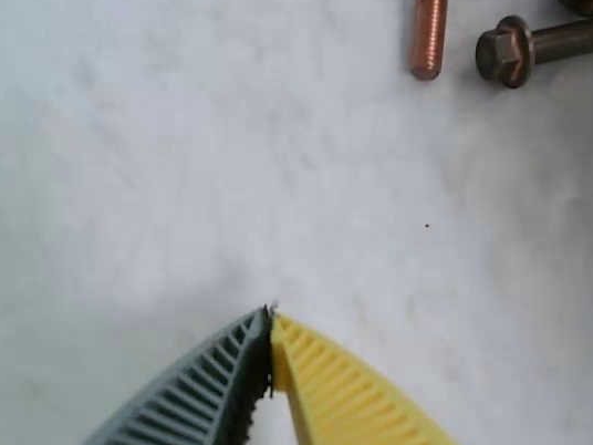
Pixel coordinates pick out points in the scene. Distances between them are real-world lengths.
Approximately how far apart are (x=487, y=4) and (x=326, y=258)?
102mm

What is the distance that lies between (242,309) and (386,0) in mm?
114

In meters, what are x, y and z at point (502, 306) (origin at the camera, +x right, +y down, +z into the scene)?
(0.059, 0.024, 0.144)

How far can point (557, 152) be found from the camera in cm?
15.4

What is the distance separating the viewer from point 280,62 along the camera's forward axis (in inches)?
6.58

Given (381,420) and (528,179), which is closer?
(381,420)

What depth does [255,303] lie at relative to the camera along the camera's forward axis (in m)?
0.15

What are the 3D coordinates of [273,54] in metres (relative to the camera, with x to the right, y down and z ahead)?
(-0.008, -0.056, 0.168)

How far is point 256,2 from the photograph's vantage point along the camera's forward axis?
0.571ft

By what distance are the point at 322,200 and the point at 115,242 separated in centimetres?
6.6

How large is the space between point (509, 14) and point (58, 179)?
0.518ft

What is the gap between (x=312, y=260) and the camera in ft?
0.49

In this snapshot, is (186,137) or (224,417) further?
(186,137)

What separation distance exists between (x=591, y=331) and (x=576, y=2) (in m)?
0.10

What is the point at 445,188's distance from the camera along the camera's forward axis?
153 millimetres

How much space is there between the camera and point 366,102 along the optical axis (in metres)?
0.16

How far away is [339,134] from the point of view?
15.9 cm

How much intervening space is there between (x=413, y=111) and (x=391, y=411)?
0.324 ft

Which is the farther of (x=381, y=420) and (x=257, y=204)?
(x=257, y=204)

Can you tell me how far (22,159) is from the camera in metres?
0.17

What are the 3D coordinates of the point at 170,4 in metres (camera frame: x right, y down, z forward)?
(-0.044, -0.076, 0.176)
